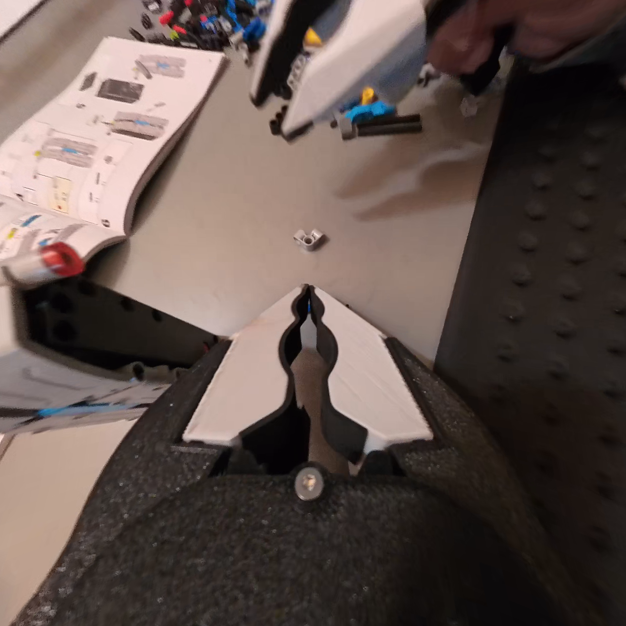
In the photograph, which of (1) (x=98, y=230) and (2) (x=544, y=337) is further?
(1) (x=98, y=230)

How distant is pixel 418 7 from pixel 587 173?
5.67 inches

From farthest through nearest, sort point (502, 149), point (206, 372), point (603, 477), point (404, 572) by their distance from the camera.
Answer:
point (502, 149) > point (603, 477) > point (206, 372) > point (404, 572)

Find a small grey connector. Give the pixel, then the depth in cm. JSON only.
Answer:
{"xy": [309, 239], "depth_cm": 17.6}

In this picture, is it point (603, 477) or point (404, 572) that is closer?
point (404, 572)

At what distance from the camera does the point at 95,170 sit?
19.4 centimetres

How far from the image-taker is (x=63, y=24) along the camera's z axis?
0.265 meters

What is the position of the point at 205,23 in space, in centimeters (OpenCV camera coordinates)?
(-9.9, -26.6, 24.1)

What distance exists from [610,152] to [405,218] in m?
0.121

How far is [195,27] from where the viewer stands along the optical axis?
0.786ft

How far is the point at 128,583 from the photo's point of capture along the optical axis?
0.131 ft

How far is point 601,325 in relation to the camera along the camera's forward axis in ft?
0.436

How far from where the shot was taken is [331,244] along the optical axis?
0.180m

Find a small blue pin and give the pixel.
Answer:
(309, 307)

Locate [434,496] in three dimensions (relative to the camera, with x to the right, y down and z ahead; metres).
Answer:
(0.023, 0.035, 0.050)

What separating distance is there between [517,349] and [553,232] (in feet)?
0.238

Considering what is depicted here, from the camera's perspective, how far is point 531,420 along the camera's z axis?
0.125 metres

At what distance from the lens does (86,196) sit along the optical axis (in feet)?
0.627

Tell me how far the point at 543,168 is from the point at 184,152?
252 millimetres
